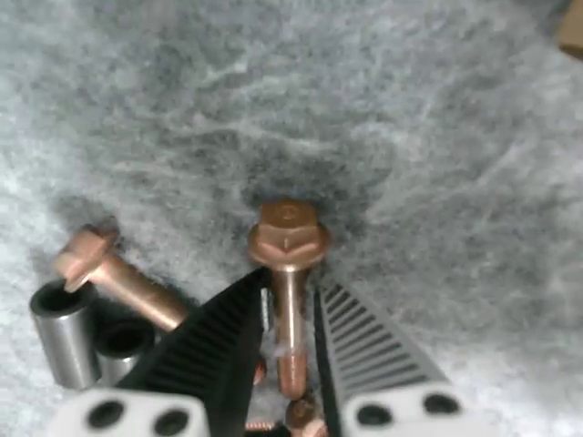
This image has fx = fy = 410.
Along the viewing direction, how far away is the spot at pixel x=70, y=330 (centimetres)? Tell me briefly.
Around 11.7 centimetres.
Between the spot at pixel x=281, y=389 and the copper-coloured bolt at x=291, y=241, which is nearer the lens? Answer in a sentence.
The copper-coloured bolt at x=291, y=241 is closer to the camera.
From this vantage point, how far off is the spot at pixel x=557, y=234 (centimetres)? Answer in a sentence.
The spot at pixel x=557, y=234 sits about 9.3 centimetres away.
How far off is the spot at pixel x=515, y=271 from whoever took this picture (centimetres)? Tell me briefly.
Looks like 10.0 centimetres.
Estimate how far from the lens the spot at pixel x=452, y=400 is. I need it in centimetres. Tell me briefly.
Approximately 7.4 centimetres.
